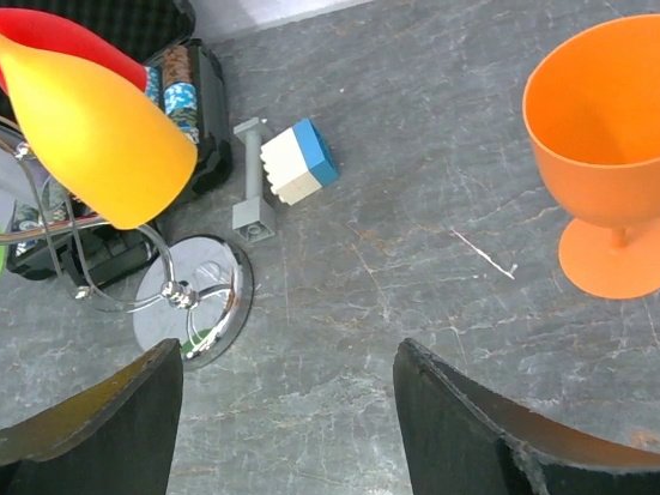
- A tight bounding box around the orange goblet must grow to also include the blue-and-white block @ (301, 170). Which side edge has to be pushed outward, the right or left one?
1: right
2: left
- 2
- Suppose a cable pulls the orange goblet and the blue-and-white block @ (301, 170) toward the lens at the same speed. Does the orange goblet arrive first?
1: no
2: yes
- 2
- Does `assert z(the orange goblet) <= z(the blue-and-white block @ (301, 170))` pass, with z the distance along the camera's optical axis?
1: no
2: yes
- 2
- To pass between the blue-and-white block @ (301, 170) and the orange goblet without going around either, which side of the blue-and-white block @ (301, 170) should the fingers skim past, right or left?
1: right
2: left
- 1
